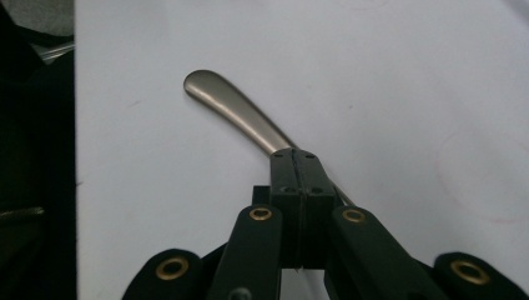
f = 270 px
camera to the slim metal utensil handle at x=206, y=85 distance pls ~13.4 cm
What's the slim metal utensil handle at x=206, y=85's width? ~1.4 cm
